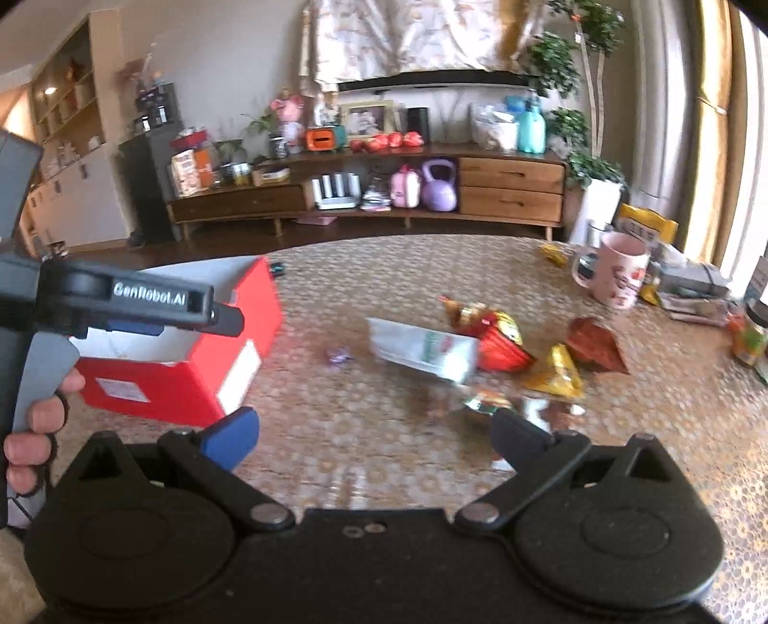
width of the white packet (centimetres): 4.2
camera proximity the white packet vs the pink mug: white packet
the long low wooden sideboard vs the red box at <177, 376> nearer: red box
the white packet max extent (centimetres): 11.2
